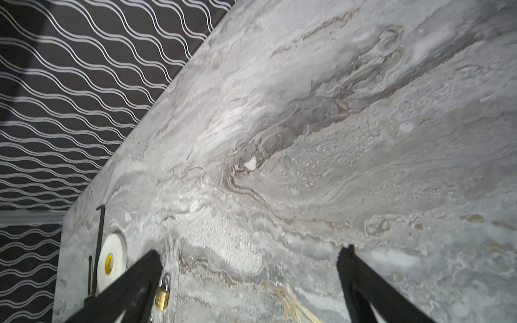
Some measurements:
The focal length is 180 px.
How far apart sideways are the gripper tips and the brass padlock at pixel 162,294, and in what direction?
I'd say 0.140 m to the left.

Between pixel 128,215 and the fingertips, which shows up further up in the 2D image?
In the 2D image, pixel 128,215 appears further up.

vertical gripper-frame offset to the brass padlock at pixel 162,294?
Moving 0.234 m down aligns it.

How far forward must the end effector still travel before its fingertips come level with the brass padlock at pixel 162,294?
Roughly 0.110 m.

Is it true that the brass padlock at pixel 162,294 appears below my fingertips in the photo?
Yes.

